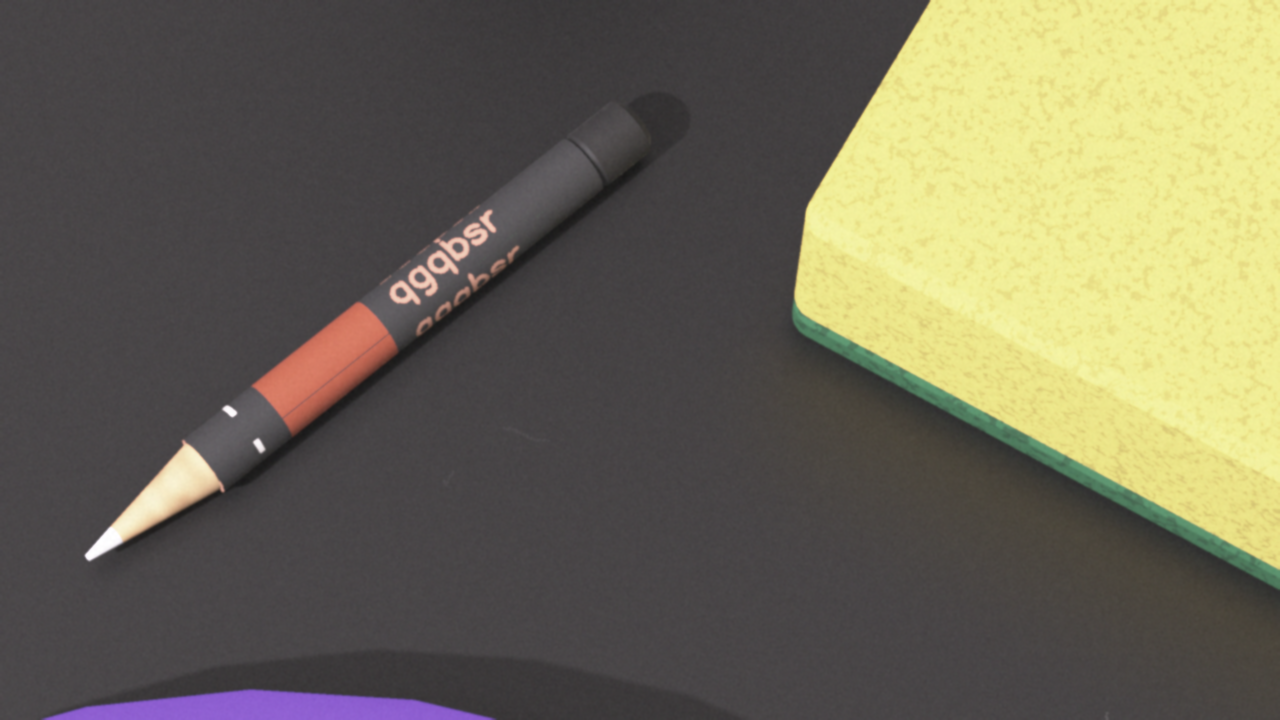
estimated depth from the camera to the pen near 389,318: 54.6 cm
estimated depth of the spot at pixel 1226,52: 52.9 cm
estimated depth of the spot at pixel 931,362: 53.8 cm
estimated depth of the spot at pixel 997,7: 53.0 cm
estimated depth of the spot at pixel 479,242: 55.0 cm
